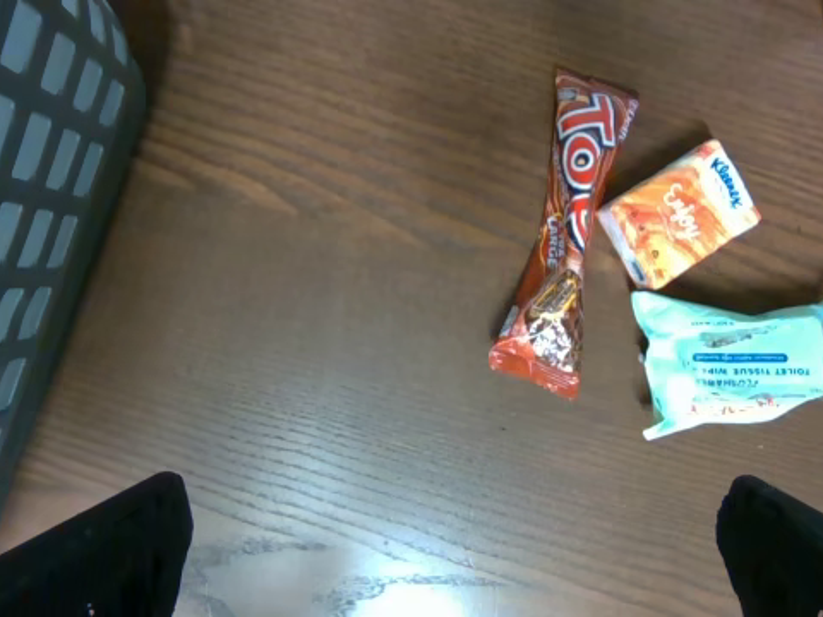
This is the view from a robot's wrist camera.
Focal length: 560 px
**Question:** If the orange packet near (671, 221) is struck on the side facing toward the red snack bar, which way does it get knocked from the camera's view, right or left?
A) right B) left
**Answer:** A)

**Question:** Is it wrong to say the orange packet near (671, 221) isn't to the left of the red snack bar?
A) yes B) no
**Answer:** B)

